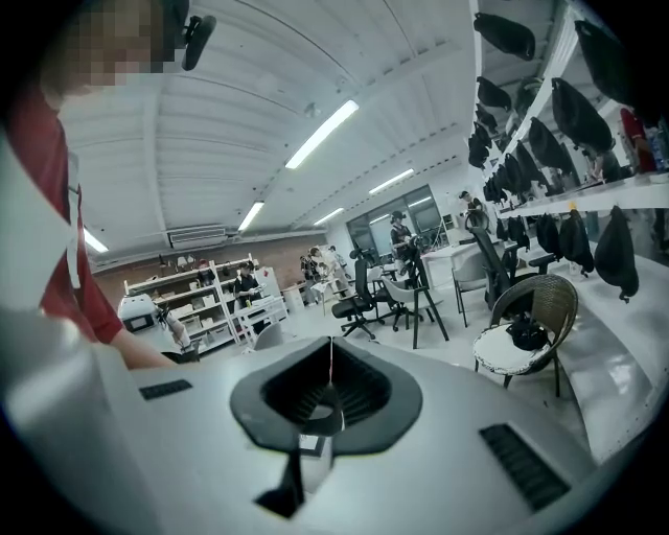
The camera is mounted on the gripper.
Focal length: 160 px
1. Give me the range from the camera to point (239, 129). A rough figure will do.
1.4 m
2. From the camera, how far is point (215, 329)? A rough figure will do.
3.0 m
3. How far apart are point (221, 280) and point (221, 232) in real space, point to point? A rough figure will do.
1.2 m
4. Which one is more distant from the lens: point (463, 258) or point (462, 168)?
point (462, 168)
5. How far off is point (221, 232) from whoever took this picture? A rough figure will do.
3.4 m
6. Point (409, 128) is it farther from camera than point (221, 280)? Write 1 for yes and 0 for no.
0
